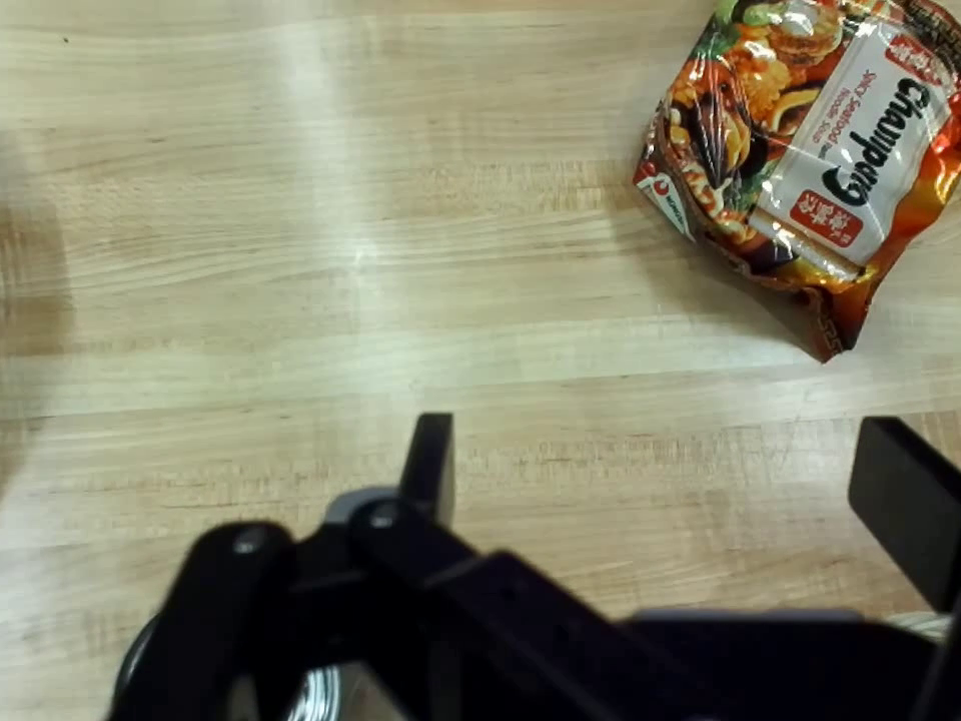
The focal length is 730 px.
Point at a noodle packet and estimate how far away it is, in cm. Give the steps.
Location: (821, 111)
Opposite edges: (689, 57), (935, 219)
Span in pixels = √((935 − 689)² + (219 − 57)²) = 295 px
Actual span ≈ 12.8 cm
Distance from the camera = focal length × actual span / span in pixels = 730 × 12.8 / 295 = 31.7 cm
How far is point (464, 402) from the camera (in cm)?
32.2
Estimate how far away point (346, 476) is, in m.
0.312
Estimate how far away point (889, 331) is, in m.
0.341
